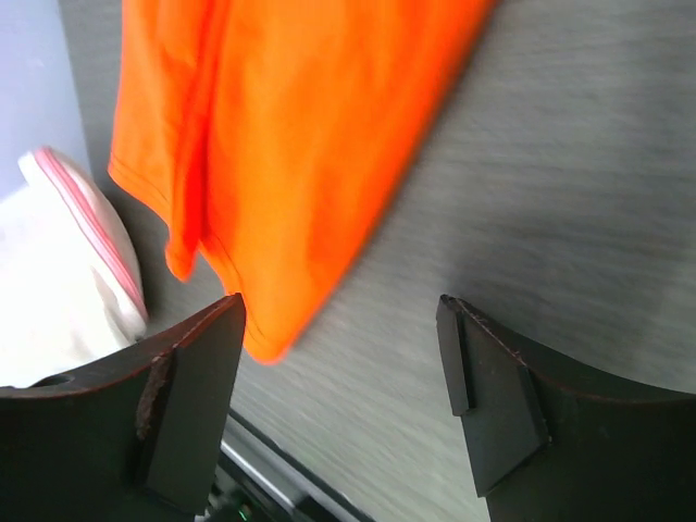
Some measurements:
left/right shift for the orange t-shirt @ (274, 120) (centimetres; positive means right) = -2.8
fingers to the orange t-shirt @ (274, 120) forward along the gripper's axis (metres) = 0.073
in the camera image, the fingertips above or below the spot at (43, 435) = above
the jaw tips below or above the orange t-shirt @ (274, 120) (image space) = below
